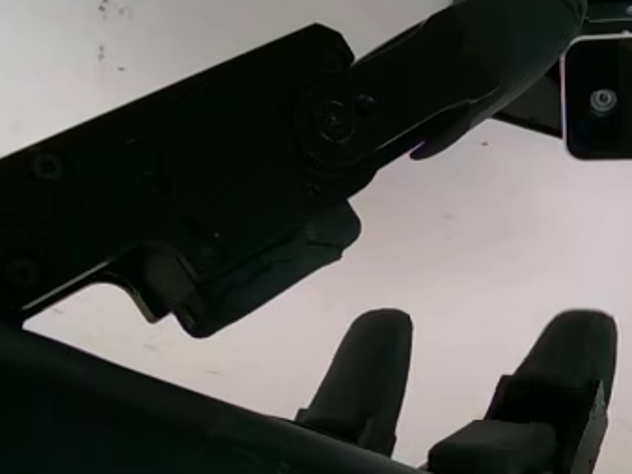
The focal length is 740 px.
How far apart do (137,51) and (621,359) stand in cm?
35.1

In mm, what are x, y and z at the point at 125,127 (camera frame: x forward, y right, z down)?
(84, -20, -11)

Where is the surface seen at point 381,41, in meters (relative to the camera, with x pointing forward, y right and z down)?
(0.267, 0.024, -0.069)

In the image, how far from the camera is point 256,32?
27.2 cm

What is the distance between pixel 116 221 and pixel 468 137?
23.9 centimetres

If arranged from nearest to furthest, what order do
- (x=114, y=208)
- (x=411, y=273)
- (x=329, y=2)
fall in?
1. (x=114, y=208)
2. (x=329, y=2)
3. (x=411, y=273)

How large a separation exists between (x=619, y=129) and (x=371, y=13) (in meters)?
0.096

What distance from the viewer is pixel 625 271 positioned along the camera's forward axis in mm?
375

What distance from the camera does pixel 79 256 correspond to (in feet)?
0.264

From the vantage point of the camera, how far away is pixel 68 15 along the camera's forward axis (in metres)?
0.276

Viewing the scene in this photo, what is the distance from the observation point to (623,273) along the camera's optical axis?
1.232ft

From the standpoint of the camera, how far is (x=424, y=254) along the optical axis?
1.239 ft

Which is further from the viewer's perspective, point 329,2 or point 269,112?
point 329,2

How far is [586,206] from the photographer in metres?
0.332

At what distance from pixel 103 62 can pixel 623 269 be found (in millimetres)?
267

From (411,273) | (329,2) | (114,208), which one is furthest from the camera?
(411,273)

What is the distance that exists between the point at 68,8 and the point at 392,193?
0.483 ft

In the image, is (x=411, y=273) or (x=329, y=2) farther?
(x=411, y=273)

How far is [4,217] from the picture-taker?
7.8 centimetres

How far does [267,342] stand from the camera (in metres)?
0.478

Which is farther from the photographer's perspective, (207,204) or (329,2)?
(329,2)

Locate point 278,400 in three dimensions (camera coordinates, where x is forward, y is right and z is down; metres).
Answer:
(0.561, -0.028, 0.125)
